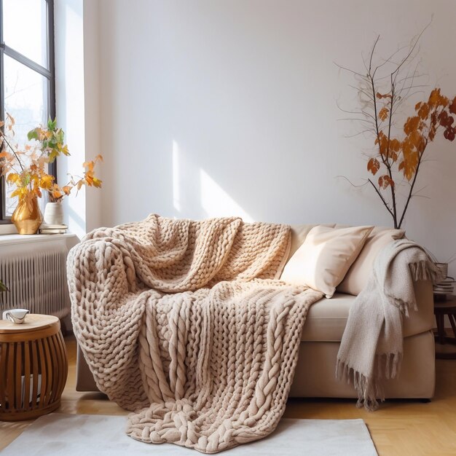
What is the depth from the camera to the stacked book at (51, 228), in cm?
344.3
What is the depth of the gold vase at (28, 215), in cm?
329.3
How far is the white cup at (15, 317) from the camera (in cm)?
225.0
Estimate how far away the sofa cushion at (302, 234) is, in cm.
317.6
